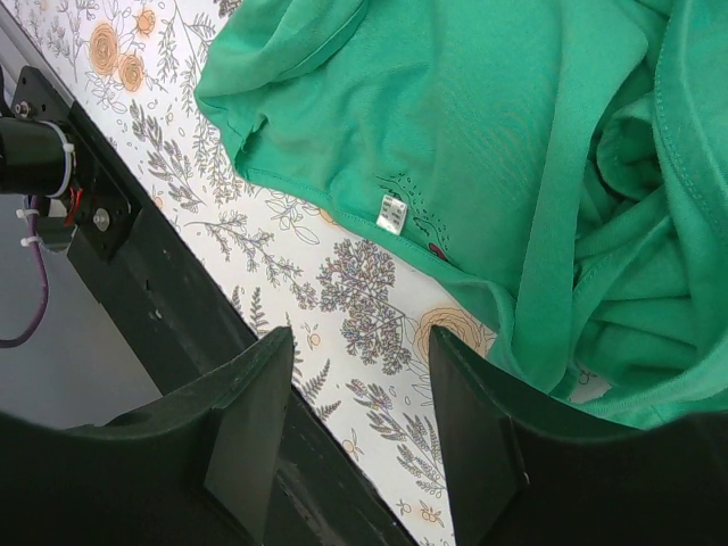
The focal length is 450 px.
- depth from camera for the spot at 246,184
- ~30.4 centimeters
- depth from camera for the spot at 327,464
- ~30.4 centimeters
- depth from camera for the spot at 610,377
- ~16.8 centimeters
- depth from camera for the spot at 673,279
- ~14.2 centimeters
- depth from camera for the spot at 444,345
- ~12.2 centimeters
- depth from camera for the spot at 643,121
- ~14.0 centimeters
